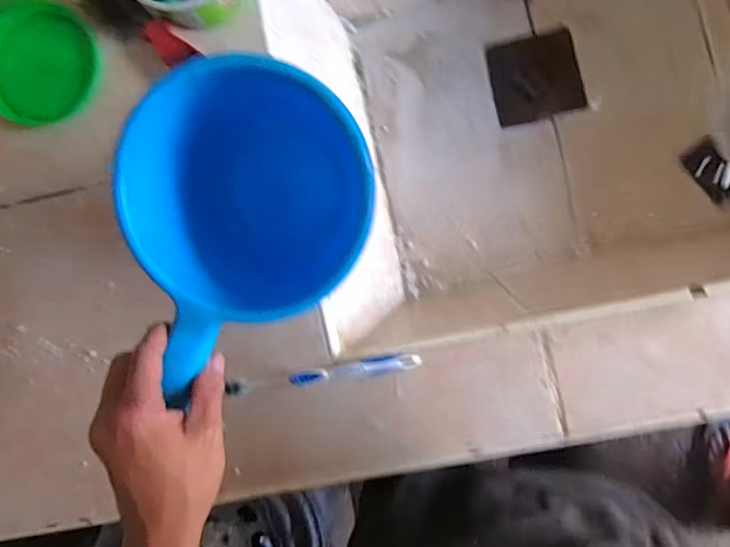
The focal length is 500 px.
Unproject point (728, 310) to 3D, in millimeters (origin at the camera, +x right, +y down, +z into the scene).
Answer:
(296, 30, 403)

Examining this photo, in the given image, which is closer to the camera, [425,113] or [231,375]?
[231,375]

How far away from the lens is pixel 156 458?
0.901 ft

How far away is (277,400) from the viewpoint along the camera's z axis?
0.439 m

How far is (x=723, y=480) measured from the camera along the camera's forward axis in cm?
117.3

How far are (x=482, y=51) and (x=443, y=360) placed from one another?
40.8cm

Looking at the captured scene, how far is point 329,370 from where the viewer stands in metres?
0.422

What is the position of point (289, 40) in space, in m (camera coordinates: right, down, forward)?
(-0.077, -0.239, 0.515)

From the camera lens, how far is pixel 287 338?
440 millimetres

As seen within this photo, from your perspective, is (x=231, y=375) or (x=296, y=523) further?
(x=296, y=523)

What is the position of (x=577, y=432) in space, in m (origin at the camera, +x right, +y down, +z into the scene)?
(0.176, 0.131, 0.410)

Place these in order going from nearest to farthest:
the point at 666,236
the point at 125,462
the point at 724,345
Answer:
the point at 125,462 < the point at 724,345 < the point at 666,236

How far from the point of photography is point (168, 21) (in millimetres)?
470

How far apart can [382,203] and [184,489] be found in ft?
1.352

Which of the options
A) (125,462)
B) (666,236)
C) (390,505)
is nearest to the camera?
(125,462)

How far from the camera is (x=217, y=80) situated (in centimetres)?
28.7

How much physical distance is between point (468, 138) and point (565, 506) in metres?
0.414

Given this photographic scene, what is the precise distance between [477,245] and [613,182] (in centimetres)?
17.9

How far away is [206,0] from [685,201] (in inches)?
21.92

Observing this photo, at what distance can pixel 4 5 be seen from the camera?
49.0 cm

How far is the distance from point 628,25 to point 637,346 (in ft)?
1.411

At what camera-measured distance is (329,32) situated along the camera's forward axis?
23.74 inches

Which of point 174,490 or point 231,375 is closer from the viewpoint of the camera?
point 174,490
